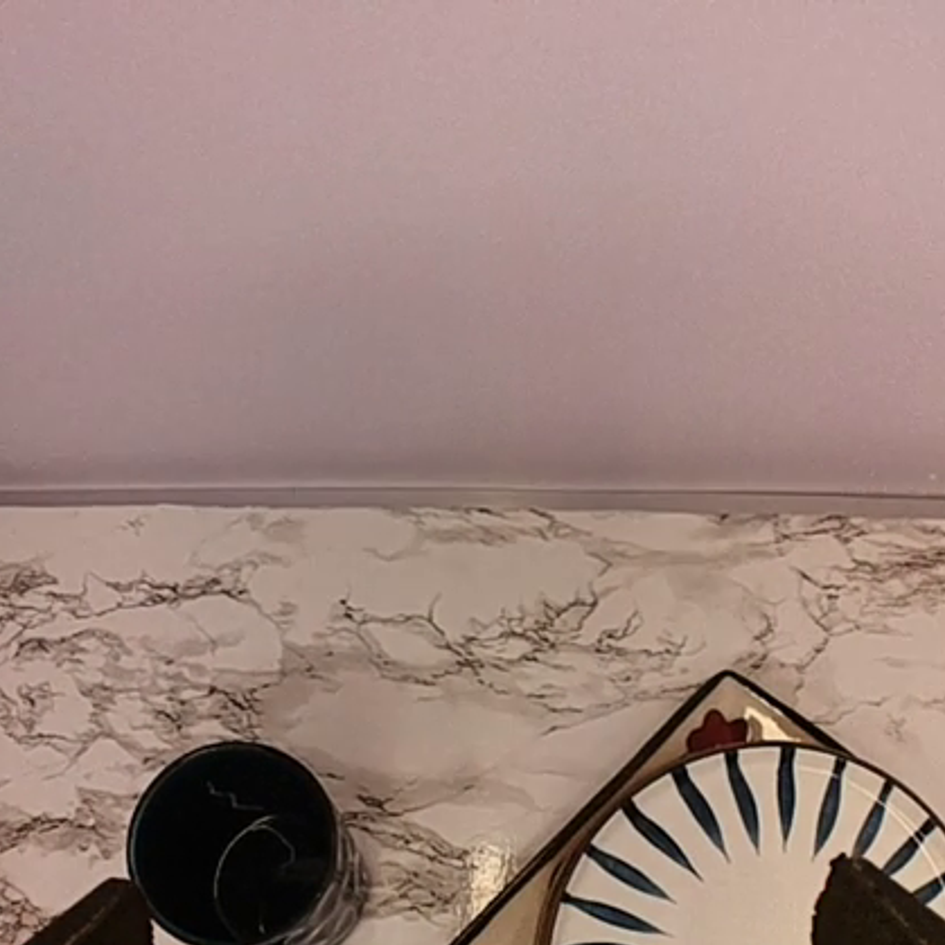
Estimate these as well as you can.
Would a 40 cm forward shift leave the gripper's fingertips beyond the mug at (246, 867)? Yes.
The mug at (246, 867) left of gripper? Yes.
